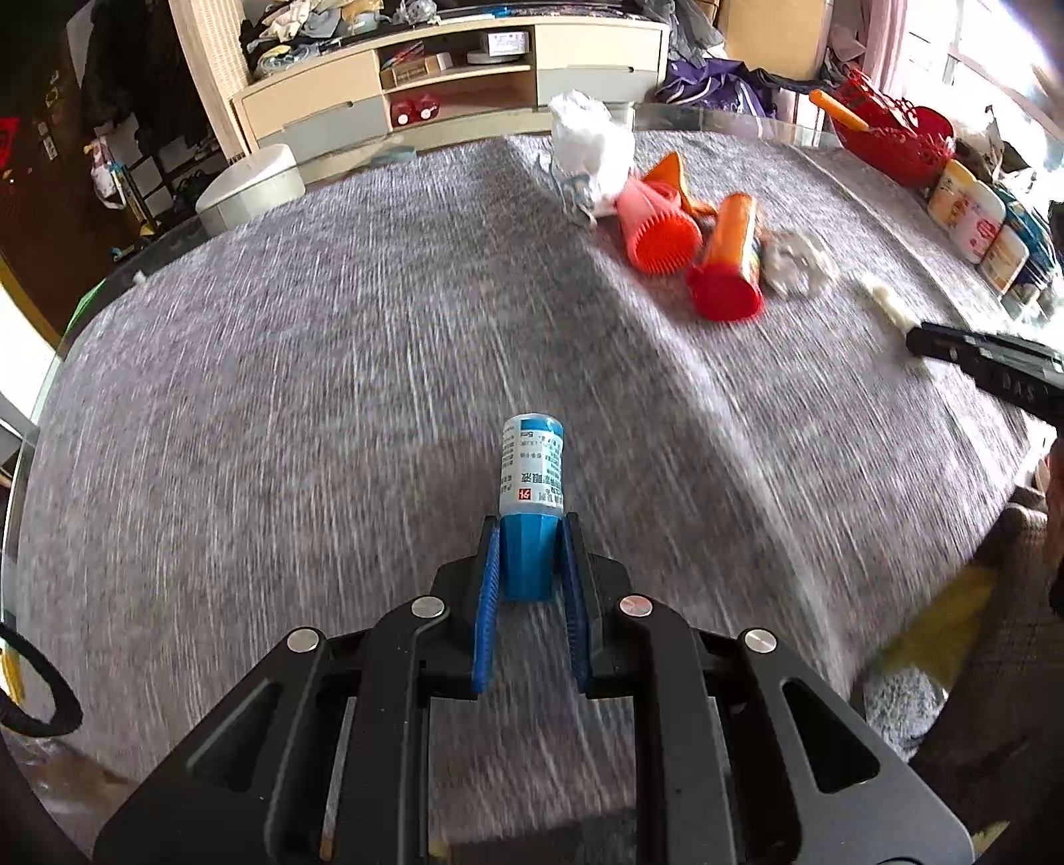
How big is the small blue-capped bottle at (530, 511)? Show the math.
True size ≈ 5.6 cm
Edge pixels: (526, 602), (536, 413)
Size in pixels = √((536 − 526)² + (602 − 413)²) = 189 px
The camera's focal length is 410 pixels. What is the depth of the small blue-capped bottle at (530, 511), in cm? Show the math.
Distance from the camera = focal length × true size ÷ size in pixels = 410 × 5.6 ÷ 189 = 12.1 cm
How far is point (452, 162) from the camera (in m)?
0.258
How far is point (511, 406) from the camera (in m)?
0.150
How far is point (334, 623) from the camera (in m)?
0.111
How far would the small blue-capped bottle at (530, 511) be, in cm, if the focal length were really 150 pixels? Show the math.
Distance from the camera = focal length × true size ÷ size in pixels = 150 × 5.6 ÷ 189 = 4.4 cm
